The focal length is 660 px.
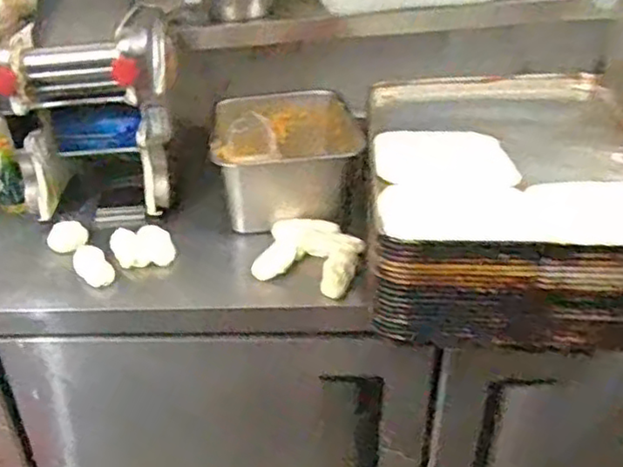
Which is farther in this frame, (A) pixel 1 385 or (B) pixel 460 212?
(A) pixel 1 385

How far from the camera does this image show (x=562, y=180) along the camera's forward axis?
3.484ft

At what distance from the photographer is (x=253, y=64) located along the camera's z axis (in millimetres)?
1528

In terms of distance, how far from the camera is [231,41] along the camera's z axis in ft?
4.767

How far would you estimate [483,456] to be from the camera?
4.120ft

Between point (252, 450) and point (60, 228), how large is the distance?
66.2 centimetres

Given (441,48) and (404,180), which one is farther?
(441,48)

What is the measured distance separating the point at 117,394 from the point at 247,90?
75.8 centimetres

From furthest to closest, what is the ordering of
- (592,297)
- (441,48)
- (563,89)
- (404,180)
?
1. (441,48)
2. (563,89)
3. (404,180)
4. (592,297)

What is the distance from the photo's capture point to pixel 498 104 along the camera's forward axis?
4.535 ft

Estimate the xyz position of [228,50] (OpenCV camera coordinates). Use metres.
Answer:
(-0.187, -0.396, 1.469)

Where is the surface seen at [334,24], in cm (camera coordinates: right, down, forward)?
(3.4, -42.8, 145.1)

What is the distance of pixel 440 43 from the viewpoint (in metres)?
1.689

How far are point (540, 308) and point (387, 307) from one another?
0.182 m

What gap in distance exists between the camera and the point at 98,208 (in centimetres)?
133.4

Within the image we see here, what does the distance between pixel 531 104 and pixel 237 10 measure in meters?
0.608

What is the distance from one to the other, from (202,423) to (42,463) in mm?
364

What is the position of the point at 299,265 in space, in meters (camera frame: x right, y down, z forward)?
(-0.025, 0.053, 1.104)

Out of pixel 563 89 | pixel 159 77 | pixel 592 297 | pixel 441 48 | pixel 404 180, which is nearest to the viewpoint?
pixel 592 297

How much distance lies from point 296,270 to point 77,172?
553mm

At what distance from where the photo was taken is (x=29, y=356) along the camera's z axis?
1193mm

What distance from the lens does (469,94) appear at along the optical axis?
53.29 inches

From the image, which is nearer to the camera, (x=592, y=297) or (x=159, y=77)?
(x=592, y=297)
